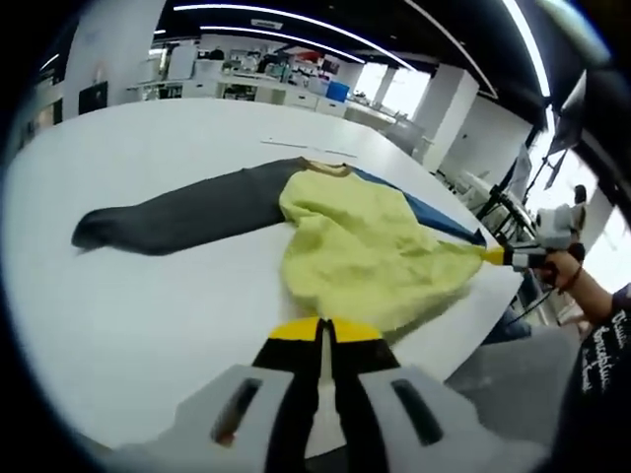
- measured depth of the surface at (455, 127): 356.0 cm
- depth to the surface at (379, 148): 82.0 cm
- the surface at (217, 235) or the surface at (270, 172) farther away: the surface at (270, 172)
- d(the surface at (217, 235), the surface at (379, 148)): 78.5 cm
